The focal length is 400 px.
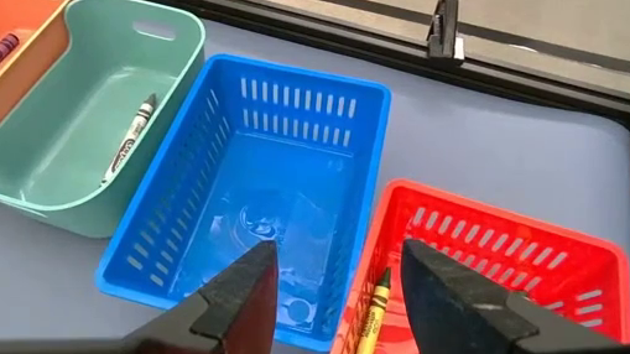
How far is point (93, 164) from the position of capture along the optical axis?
26.7cm

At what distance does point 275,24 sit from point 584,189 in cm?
26.3

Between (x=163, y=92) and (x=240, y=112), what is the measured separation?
0.243 feet

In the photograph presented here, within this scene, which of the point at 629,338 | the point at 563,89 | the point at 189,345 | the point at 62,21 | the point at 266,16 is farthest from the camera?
the point at 266,16

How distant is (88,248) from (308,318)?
0.460ft

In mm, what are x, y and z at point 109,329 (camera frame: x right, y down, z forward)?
(-113, 84, 214)

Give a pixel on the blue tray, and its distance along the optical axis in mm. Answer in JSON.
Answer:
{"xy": [264, 182], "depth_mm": 264}

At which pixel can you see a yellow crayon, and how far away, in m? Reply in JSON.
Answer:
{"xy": [366, 339], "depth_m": 0.205}

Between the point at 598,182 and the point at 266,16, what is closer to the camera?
the point at 598,182

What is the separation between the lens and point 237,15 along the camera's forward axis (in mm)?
347

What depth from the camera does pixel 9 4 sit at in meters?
0.31

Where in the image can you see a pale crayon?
[133, 138]

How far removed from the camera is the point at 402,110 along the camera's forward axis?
30.3 centimetres

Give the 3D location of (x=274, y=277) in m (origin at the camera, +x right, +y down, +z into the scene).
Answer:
(-0.010, 0.023, 0.093)

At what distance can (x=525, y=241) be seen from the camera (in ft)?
0.66

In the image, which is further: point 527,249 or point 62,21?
point 62,21

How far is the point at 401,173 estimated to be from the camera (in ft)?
0.90

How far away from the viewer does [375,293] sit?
21.7 centimetres

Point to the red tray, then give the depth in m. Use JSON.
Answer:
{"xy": [505, 267], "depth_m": 0.217}

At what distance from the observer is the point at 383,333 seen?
0.21 meters

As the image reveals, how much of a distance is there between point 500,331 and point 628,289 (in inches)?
6.24
